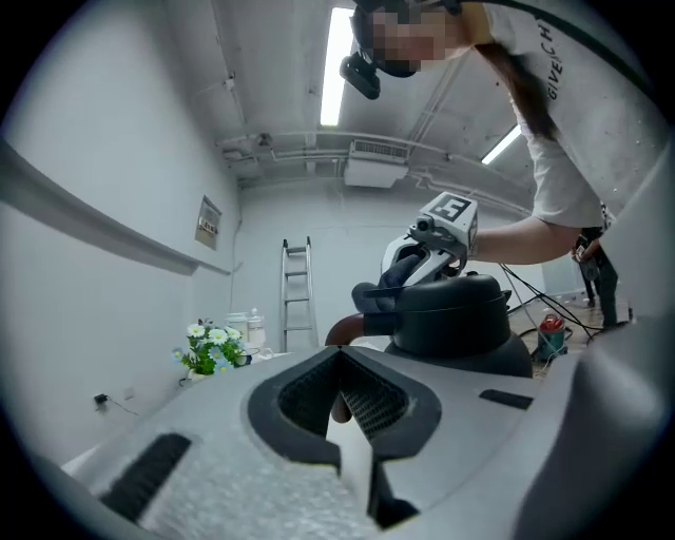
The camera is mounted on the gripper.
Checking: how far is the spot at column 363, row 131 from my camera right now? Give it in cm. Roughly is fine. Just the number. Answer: 203
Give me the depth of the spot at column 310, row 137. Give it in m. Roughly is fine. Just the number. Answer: 1.92
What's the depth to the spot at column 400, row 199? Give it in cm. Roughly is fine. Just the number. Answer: 280
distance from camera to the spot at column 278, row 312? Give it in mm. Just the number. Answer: 2081
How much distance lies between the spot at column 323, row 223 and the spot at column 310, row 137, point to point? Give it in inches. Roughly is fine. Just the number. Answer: 52
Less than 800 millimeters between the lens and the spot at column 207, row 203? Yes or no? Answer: no
